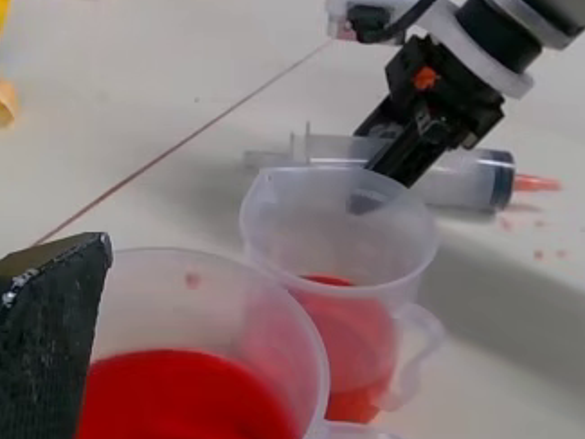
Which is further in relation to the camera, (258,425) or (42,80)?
(42,80)

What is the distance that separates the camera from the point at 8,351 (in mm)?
69

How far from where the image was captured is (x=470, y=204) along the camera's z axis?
0.41m

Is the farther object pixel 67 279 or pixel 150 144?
pixel 150 144

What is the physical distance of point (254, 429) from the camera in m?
0.23

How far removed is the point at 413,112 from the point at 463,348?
11.8cm

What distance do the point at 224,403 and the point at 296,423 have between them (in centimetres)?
2.8

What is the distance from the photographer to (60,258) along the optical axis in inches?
3.36

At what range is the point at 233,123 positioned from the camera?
1.569ft

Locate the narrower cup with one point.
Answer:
[341,285]

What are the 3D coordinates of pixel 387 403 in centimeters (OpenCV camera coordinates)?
(3.9, 7.7, 30.0)

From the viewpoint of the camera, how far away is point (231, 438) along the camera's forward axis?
22.7 centimetres

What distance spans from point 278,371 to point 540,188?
28.8cm

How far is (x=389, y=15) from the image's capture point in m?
0.34

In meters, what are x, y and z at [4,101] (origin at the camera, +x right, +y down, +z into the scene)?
(-0.178, -0.073, 0.436)

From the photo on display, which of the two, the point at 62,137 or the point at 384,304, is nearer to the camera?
the point at 384,304

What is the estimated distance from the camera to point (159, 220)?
0.39m

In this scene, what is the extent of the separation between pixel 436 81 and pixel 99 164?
20.4 cm
